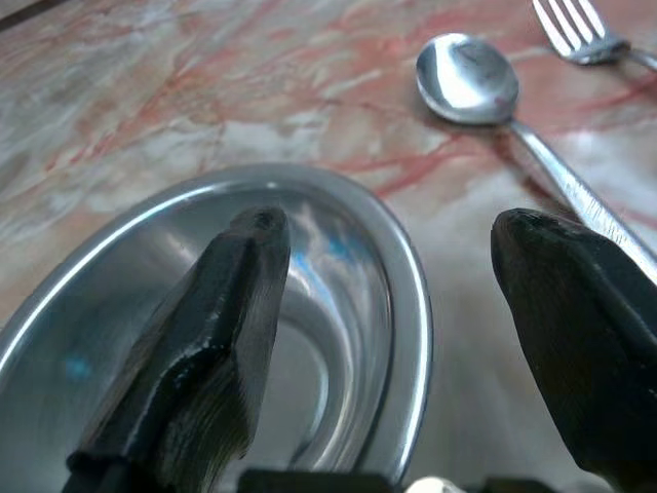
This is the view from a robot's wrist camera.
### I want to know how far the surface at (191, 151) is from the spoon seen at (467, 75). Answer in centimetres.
roughly 16 cm

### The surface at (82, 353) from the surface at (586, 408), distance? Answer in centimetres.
roughly 14 cm

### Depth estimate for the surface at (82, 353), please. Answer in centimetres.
roughly 13 cm

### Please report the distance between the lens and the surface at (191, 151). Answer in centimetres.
roughly 25 cm

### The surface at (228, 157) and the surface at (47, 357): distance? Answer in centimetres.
roughly 14 cm

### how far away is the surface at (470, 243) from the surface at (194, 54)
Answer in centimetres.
roughly 31 cm

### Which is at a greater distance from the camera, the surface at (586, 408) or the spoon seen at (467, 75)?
the spoon seen at (467, 75)

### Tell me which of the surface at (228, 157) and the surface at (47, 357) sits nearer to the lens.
the surface at (47, 357)

